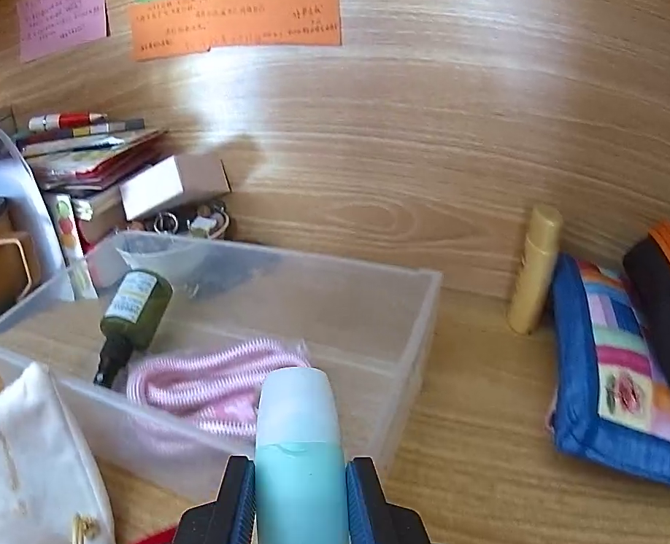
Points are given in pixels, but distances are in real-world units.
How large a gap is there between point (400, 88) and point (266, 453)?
31.3 centimetres

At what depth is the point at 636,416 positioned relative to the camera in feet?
0.65

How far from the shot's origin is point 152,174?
36.2cm

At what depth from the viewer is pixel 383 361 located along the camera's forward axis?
0.31m

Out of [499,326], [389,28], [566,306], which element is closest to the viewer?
[566,306]

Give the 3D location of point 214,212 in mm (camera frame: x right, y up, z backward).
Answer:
(-110, 57, -408)

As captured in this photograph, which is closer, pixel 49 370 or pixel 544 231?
pixel 49 370

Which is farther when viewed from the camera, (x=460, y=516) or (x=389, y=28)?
(x=389, y=28)

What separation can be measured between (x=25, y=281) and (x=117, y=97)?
0.695 ft

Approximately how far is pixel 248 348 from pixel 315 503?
0.19 meters

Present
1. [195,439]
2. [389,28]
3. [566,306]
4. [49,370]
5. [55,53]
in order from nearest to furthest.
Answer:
[195,439], [49,370], [566,306], [389,28], [55,53]

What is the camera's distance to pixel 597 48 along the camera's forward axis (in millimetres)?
272

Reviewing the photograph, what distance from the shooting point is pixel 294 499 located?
10.1cm

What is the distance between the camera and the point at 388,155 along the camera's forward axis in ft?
1.22

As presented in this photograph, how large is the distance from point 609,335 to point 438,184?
0.19 meters

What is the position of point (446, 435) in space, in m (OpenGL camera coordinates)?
(0.070, -0.098, -0.258)

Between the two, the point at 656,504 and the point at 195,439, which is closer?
the point at 195,439

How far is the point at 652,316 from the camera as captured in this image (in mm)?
231

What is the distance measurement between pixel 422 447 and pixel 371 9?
32.1 cm

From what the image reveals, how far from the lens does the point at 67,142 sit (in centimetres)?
37.3

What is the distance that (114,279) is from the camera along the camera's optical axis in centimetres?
34.8

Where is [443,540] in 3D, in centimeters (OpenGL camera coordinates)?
(5.8, -13.2, -19.4)

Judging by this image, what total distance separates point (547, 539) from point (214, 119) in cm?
41.9
